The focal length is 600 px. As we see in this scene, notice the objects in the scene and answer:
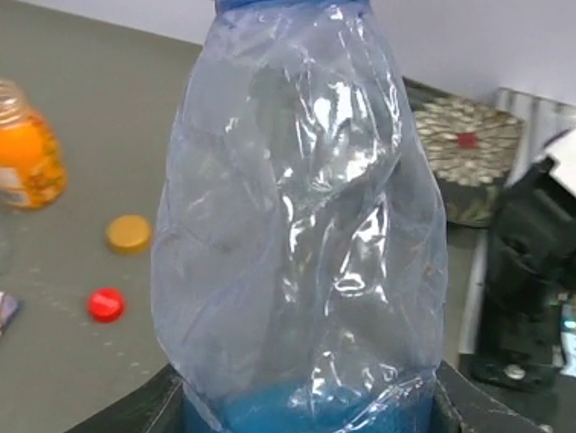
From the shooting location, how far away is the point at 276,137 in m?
0.091

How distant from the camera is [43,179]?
0.566 m

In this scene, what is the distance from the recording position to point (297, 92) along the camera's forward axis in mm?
91

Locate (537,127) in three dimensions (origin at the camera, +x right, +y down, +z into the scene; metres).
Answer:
(0.298, -0.106, 0.713)

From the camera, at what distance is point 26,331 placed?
49.5 centimetres

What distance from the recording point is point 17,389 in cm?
46.0

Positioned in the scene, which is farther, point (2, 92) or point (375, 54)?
point (2, 92)

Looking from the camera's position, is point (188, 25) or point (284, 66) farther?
point (188, 25)

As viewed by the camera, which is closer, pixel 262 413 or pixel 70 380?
pixel 262 413

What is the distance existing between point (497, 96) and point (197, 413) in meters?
0.733

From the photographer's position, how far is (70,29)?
78.5cm

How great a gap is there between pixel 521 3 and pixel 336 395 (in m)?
0.691

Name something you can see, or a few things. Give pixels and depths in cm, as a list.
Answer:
- uncapped orange bottle (19, 147): 53.2 cm

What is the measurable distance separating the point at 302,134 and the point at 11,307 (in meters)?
0.479

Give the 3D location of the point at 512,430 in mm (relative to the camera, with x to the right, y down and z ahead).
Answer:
(33, 32, 84)

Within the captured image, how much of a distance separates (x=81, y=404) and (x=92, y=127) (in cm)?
32.5

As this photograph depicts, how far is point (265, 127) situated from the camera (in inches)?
3.58

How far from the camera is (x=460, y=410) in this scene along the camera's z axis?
9.3 cm
